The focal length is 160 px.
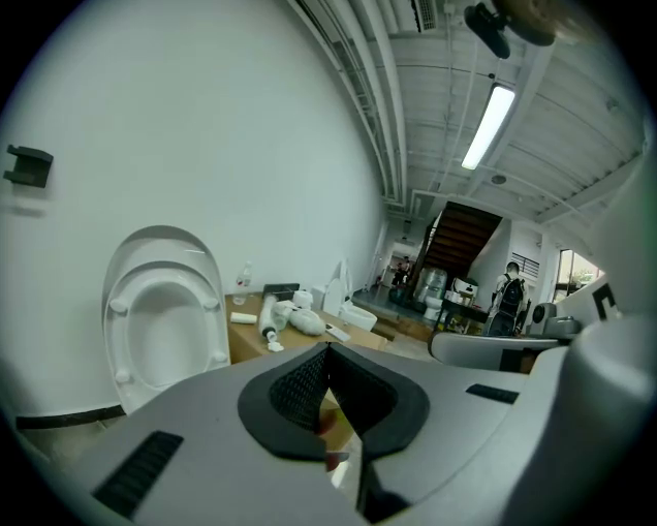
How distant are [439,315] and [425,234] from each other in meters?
2.635

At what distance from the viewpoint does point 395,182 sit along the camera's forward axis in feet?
8.172

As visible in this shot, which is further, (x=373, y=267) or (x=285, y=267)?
(x=373, y=267)

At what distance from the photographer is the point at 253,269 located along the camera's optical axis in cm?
86.8

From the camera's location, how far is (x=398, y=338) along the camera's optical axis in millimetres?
2261

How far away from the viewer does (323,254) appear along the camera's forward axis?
156.6cm

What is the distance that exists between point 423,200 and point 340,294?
9.498ft

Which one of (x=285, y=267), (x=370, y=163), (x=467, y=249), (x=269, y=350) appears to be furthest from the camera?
(x=467, y=249)

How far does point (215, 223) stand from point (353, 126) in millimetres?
1736

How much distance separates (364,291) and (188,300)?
3.726 m

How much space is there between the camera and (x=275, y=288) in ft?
3.015

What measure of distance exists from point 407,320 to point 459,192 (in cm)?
248.0

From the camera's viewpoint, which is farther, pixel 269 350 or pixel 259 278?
pixel 259 278

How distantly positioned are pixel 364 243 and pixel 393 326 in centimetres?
156.4

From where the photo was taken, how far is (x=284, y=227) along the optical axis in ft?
3.300

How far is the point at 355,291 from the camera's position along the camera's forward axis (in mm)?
3381

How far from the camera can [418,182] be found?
2477 mm

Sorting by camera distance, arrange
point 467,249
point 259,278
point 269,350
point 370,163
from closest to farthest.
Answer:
point 269,350
point 259,278
point 370,163
point 467,249

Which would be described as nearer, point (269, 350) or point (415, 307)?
point (269, 350)

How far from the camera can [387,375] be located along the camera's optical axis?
60mm

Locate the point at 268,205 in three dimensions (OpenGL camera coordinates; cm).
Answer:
(-34.7, 33.5, -83.7)

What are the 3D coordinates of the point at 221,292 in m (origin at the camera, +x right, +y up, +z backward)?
(-0.340, -0.095, -0.433)

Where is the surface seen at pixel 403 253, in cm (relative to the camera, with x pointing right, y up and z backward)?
(219.0, 27.6, -430.9)
